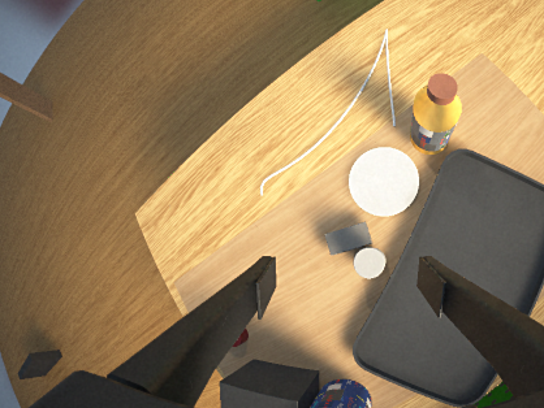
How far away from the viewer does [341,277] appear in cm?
36.5

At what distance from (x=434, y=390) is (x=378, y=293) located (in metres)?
0.164

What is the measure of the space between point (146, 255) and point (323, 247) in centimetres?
118.1

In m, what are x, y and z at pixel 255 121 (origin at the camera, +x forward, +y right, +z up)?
(0.455, -0.028, 0.132)

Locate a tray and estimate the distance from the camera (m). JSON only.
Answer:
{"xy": [482, 244], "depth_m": 0.295}

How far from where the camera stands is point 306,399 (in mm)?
298

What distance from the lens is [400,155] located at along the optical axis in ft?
1.159

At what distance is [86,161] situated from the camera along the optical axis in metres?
1.692

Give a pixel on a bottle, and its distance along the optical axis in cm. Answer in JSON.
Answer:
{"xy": [435, 114], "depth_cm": 24.8}

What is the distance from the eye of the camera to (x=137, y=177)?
1.435 meters

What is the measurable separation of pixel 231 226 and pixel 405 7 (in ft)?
1.564

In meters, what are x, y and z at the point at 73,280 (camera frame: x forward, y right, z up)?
(1.581, -1.315, -0.523)

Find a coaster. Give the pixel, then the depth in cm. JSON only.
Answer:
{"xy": [384, 181], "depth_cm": 35.7}

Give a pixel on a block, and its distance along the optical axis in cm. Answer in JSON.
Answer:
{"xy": [348, 238], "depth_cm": 34.8}

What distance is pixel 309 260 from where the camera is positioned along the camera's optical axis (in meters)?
0.386

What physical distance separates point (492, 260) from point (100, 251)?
1.753m

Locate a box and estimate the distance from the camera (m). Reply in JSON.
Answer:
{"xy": [268, 391], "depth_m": 0.292}

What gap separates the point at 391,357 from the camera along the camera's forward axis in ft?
1.047

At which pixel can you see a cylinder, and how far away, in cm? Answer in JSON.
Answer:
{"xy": [370, 263], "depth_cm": 30.0}

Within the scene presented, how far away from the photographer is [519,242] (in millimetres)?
272
